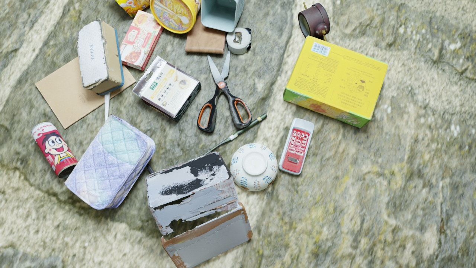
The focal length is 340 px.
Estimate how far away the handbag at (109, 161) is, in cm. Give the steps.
Edge pixels: (137, 128), (87, 204)
Actual size ≈ 20.5 cm
Size in pixels = √((137 - 87)² + (204 - 128)²) = 91 px
Distance = focal length · actual size / size in pixels = 340 · 20.5 / 91 = 76.6 cm
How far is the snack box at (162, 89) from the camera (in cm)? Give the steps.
Edge pixels: (144, 72), (190, 103)
Actual size ≈ 13.8 cm
Size in pixels = √((190 - 144)² + (103 - 72)²) = 55 px
Distance = focal length · actual size / size in pixels = 340 · 13.8 / 55 = 85.3 cm
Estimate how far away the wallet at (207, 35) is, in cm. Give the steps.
Edge pixels: (187, 34), (226, 34)
Actual size ≈ 10.2 cm
Size in pixels = 226 - 187 = 39 px
Distance = focal length · actual size / size in pixels = 340 · 10.2 / 39 = 88.9 cm
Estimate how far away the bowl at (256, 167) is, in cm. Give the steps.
Edge pixels: (229, 167), (278, 167)
Actual size ≈ 11.1 cm
Size in pixels = 278 - 229 = 49 px
Distance = focal length · actual size / size in pixels = 340 · 11.1 / 49 = 77.0 cm
